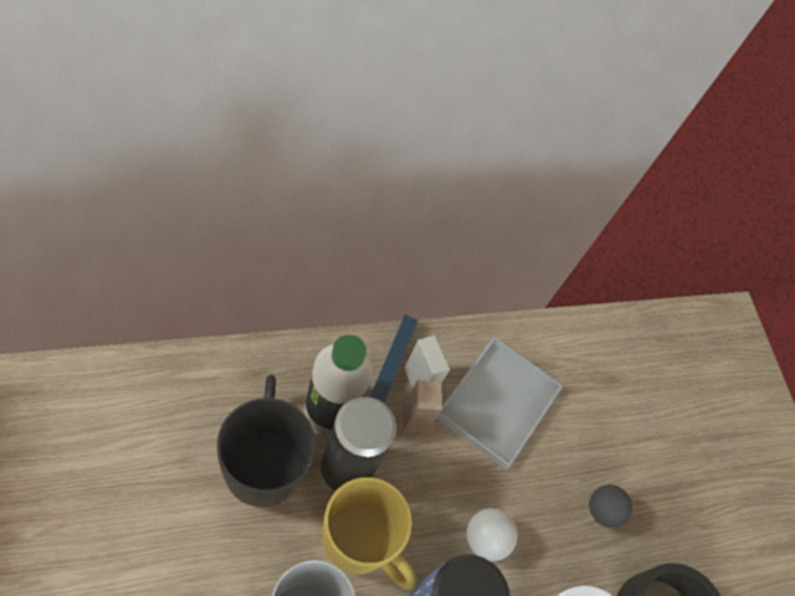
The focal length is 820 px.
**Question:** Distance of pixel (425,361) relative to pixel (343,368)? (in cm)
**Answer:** 12.5 centimetres

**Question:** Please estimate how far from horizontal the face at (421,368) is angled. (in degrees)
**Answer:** 90°

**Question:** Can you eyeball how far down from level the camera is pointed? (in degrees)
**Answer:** 60°

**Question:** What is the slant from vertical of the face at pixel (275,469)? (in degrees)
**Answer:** 90°

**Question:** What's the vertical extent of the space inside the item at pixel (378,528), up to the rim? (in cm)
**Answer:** 6.9 centimetres

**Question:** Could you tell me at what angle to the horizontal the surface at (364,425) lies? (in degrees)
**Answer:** 0°

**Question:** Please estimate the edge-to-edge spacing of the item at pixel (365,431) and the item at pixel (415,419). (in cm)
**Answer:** 4.4 centimetres

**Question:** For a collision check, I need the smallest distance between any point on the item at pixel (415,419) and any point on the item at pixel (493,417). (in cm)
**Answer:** 1.0 centimetres

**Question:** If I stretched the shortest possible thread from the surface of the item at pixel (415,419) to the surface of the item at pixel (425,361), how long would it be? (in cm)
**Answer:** 0.8 centimetres

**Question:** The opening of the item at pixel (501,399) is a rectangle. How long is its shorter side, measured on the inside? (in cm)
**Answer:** 8.7 centimetres

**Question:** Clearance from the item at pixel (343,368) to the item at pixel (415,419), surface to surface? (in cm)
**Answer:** 4.9 centimetres

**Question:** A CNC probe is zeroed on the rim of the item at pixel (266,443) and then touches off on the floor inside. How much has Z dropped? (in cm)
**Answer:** 7.5 centimetres

